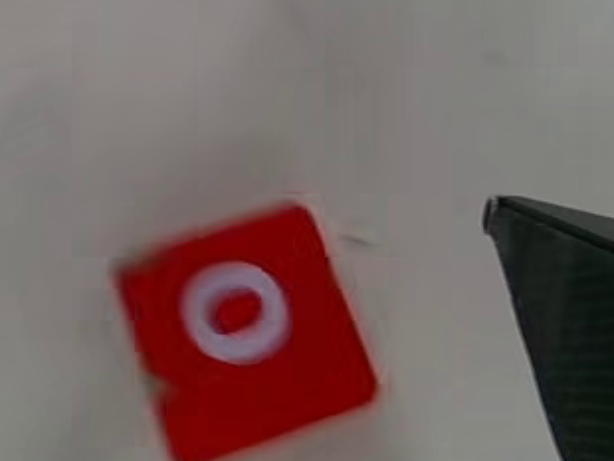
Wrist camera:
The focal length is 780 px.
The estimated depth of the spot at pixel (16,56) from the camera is 15 cm.
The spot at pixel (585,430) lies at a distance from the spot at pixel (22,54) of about 12 cm.
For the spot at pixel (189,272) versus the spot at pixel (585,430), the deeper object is the spot at pixel (189,272).
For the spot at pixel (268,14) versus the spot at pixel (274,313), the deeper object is the spot at pixel (268,14).
